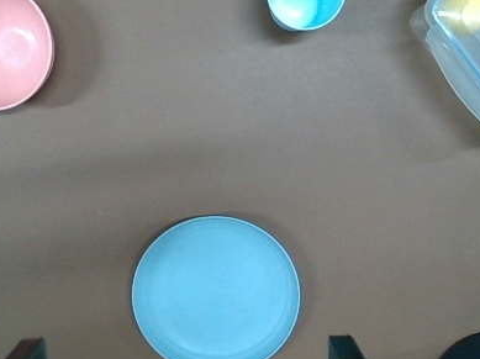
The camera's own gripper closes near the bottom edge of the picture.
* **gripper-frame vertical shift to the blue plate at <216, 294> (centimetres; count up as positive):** -14
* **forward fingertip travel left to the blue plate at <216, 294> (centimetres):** 41
